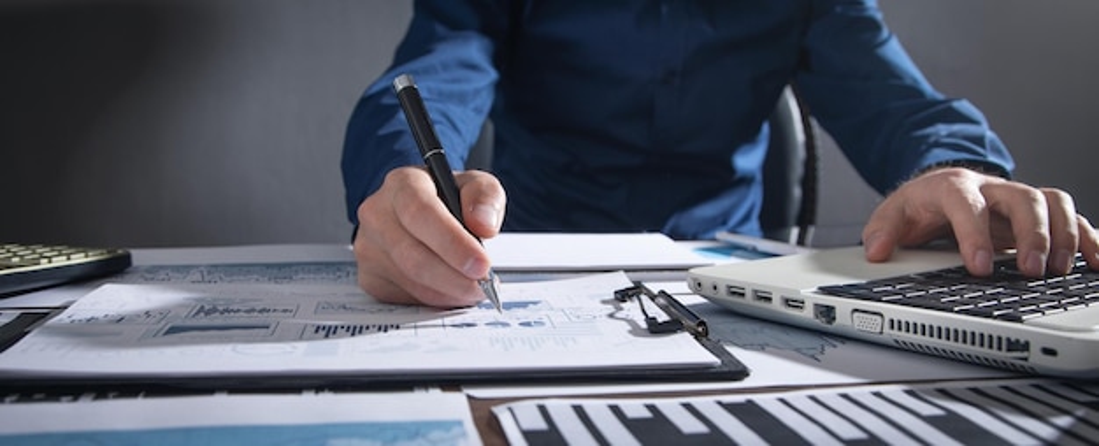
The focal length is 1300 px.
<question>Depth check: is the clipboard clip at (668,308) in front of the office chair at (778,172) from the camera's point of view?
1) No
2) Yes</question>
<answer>2</answer>
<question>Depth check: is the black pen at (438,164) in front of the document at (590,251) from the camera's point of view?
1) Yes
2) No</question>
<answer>1</answer>
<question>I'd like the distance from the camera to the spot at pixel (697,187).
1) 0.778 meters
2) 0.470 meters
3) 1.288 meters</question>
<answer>3</answer>
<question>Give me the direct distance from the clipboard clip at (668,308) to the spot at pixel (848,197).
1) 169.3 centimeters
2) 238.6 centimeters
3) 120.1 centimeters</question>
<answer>3</answer>
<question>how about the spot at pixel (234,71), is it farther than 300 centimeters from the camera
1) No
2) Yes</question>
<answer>1</answer>
